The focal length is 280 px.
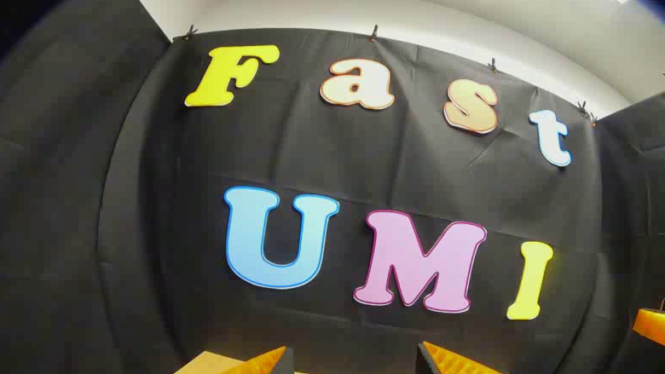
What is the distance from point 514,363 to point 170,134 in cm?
155.0

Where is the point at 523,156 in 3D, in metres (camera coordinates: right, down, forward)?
(0.662, -0.155, 0.792)

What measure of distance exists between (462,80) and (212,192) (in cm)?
98.3

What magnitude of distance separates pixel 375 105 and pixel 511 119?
51.2 cm

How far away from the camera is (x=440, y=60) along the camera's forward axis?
0.914m

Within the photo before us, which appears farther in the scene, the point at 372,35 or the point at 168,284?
the point at 372,35

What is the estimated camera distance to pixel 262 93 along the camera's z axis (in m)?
0.882

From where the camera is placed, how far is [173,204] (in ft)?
2.636

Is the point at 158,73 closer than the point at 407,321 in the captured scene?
No

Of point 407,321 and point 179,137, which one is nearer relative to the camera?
point 407,321

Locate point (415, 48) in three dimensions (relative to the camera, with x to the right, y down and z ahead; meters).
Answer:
(0.312, -0.654, 0.936)

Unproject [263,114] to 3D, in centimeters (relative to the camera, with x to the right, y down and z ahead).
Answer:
(-22.6, -27.8, 86.0)

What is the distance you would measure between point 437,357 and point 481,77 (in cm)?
112.7

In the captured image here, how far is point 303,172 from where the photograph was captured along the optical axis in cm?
80.8

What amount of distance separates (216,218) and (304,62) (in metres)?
0.687

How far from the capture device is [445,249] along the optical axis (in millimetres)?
728

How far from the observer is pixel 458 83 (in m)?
0.877

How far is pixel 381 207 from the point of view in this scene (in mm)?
774

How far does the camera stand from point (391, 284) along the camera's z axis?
0.720 m

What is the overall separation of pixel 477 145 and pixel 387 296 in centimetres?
62.4

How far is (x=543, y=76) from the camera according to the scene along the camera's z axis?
897 millimetres
